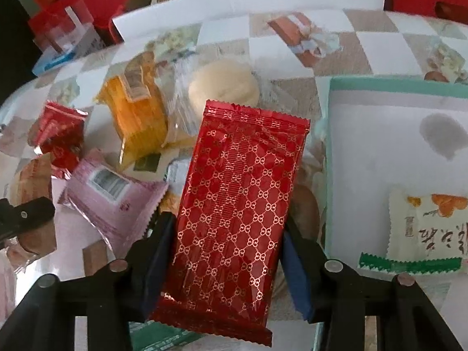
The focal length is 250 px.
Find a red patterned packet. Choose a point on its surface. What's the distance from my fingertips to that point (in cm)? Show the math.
Where the fingertips would meet: at (224, 221), depth: about 12.9 cm
Red patterned packet: at (246, 153), depth: about 11.2 cm
Forward = object depth - fingertip depth = 11.2 - 12.9 = -1.7 cm
Right of the fingertips: about 1.0 cm
Down from the fingertips: about -3.6 cm
Straight-line distance = sqrt(forward^2 + right^2 + down^2) = sqrt((-1.7)^2 + 1.0^2 + (-3.6)^2) = 4.1 cm
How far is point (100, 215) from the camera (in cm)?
15.4
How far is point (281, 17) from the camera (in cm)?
27.3
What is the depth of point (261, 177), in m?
0.107
